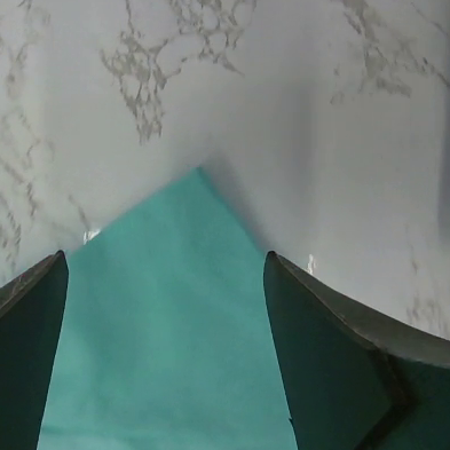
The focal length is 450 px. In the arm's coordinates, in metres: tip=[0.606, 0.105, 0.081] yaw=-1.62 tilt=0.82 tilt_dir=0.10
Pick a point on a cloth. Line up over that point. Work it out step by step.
Cloth: pixel (167, 389)
Going straight down, the gripper lands at: (188, 239)
Error right in the image ≈ -0.011 m
Error up in the image ≈ -0.078 m
Image right, in the arm's axes = (cos(yaw), sin(yaw)) = (cos(-1.62), sin(-1.62)) = (-0.049, -0.999)
Image up, in the arm's axes = (-sin(yaw), cos(yaw)) = (0.999, -0.049)
Move = error right × image right + error up × image up = -0.011 × (-0.049, -0.999) + (-0.078) × (0.999, -0.049) = (-0.077, 0.015) m
Target = tip + move = (0.606, 0.105) + (-0.077, 0.015) = (0.529, 0.120) m
Length of the move = √((-0.077)² + 0.015²) = 0.078 m
Lined up before moving (within 0.02 m)? 0.078 ≥ 0.02, so no
